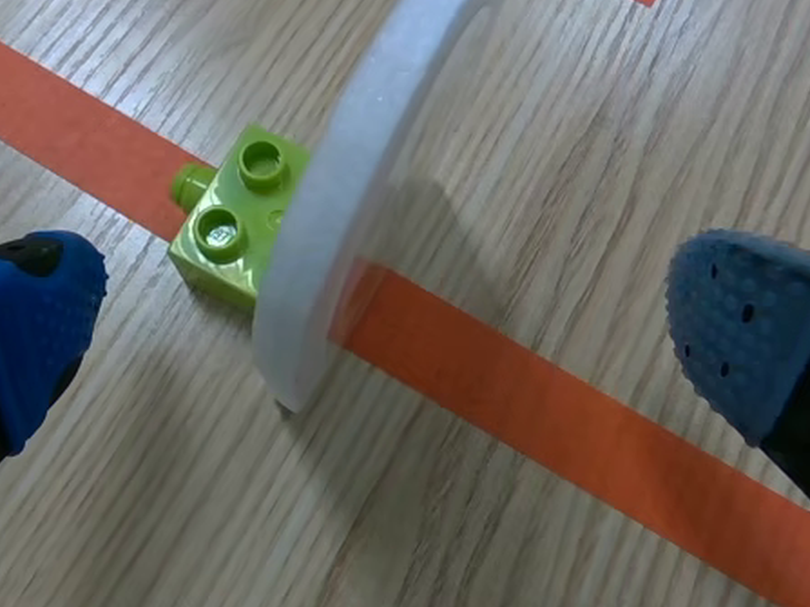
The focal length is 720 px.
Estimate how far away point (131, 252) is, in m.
0.158
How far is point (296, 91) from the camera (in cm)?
17.2
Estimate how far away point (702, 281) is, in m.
0.101
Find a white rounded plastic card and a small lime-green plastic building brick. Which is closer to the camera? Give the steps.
White rounded plastic card: pixel (354, 223), depth ≈ 7.0 cm
Small lime-green plastic building brick: pixel (234, 205), depth ≈ 14.2 cm
Depths: 7.0 < 14.2
Closer: white rounded plastic card
